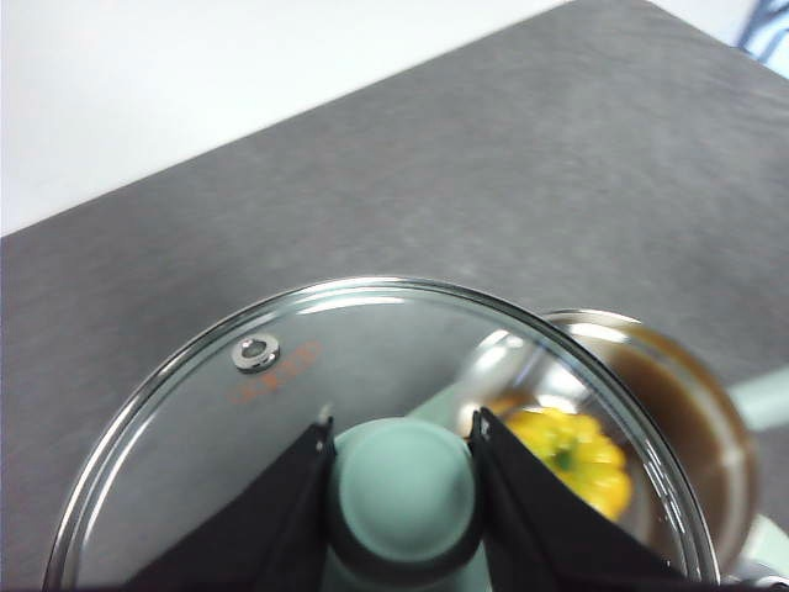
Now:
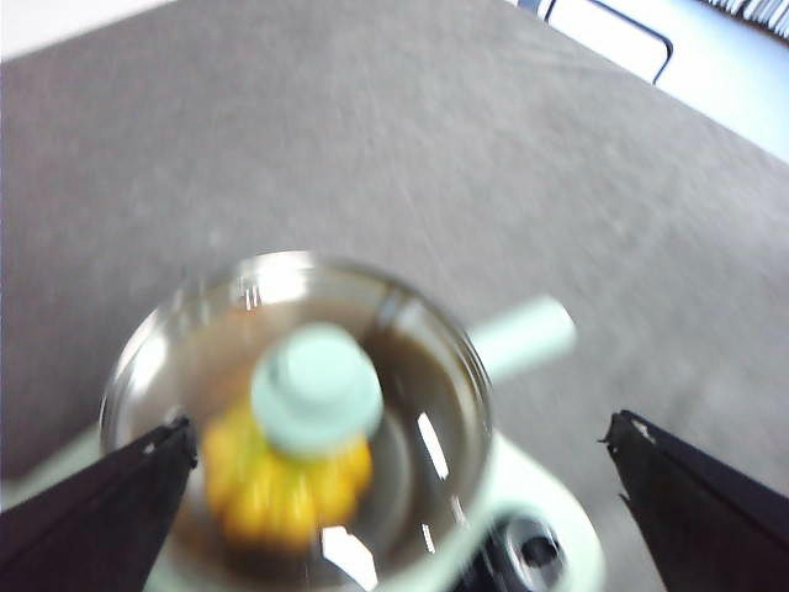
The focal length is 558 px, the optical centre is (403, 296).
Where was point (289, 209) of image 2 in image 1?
[528, 249]
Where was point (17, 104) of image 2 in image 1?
[319, 146]
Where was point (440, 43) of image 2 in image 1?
[673, 97]
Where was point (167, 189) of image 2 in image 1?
[430, 224]
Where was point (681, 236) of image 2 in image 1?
out of view
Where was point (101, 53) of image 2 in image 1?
[380, 105]
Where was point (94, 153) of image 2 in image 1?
[376, 190]
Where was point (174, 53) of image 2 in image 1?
[435, 106]
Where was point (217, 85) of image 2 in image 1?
[470, 135]
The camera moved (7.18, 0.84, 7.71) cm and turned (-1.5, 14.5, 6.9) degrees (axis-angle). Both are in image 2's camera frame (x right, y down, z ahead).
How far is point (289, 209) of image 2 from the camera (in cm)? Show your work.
Same point in image 1: (528, 249)
Lens distortion: small
With the camera's turn undone = (528, 249) rotated by (1.5, -14.5, -6.9) degrees = (378, 229)
Parallax in x = 378 - 289 = 89 px
Pixels from centre = 378 - 403 = -25 px
Depth = (focal length * move right - pixels from centre * move ahead) / parallax = (558 * 7.18 - (-25) * 7.71) / 89 = (4006.44 - (-192.75)) / 89 = 4199.19 / 89 = 47.2 cm
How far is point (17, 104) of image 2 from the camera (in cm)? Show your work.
Same point in image 1: (319, 146)
Lens distortion: small
With the camera's turn undone = (319, 146) rotated by (1.5, -14.5, -6.9) degrees = (144, 139)
Parallax in x = 144 - 17 = 127 px
Pixels from centre = 144 - 403 = -259 px
Depth = (focal length * move right - pixels from centre * move ahead) / parallax = (558 * 7.18 - (-259) * 7.71) / 127 = (4006.44 - (-1996.89)) / 127 = 6003.33 / 127 = 47.3 cm
